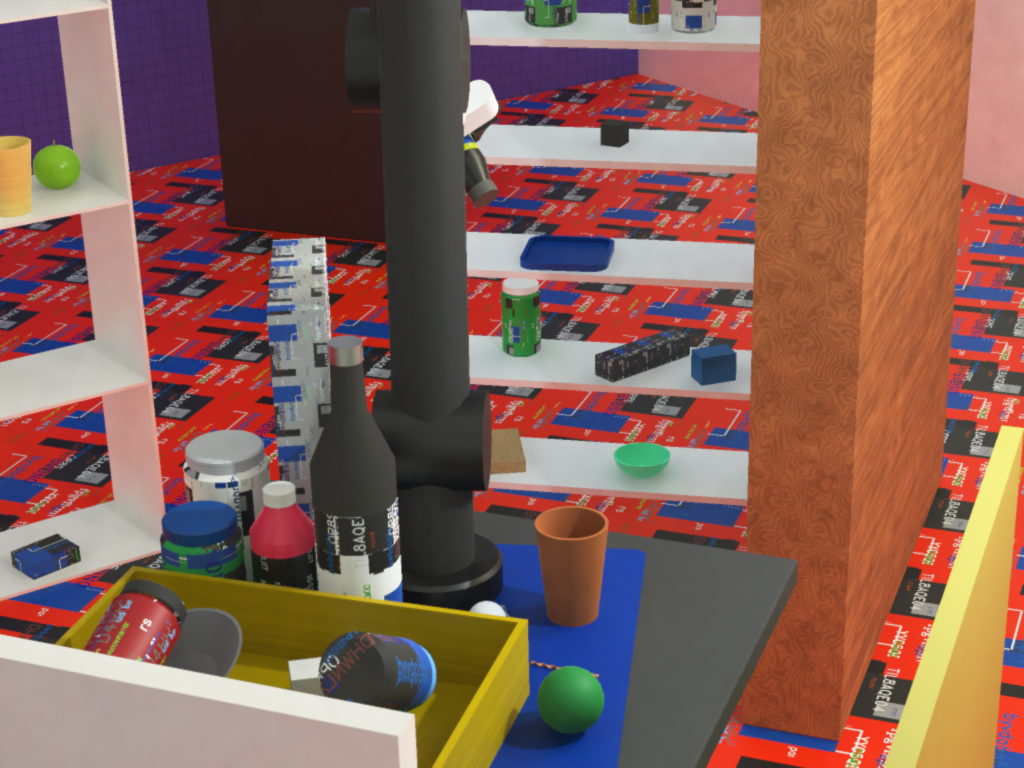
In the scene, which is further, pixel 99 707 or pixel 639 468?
pixel 639 468

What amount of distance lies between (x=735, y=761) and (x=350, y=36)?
1330 millimetres

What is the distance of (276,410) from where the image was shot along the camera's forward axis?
5.905 ft

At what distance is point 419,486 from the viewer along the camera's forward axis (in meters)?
1.80

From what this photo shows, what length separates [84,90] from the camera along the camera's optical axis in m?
3.08

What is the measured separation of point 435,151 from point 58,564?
1732mm

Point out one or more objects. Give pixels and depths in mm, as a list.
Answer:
- jar (377, 671): 1538 mm
- ball (570, 699): 1611 mm

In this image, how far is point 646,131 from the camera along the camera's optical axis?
131.44 inches

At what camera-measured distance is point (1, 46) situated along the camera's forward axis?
500.1 centimetres

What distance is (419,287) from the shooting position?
1.73 m

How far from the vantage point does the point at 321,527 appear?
171.1cm

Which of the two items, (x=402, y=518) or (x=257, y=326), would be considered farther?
(x=257, y=326)

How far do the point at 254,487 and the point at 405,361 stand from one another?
212 millimetres

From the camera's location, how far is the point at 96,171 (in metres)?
3.12

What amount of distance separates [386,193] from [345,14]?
2.88 meters

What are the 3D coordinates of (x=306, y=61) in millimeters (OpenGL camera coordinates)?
(-490, 769, -4601)

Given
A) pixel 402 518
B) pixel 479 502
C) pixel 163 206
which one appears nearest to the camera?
pixel 402 518

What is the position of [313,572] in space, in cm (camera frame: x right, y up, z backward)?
(-18.4, -17.5, -179.2)
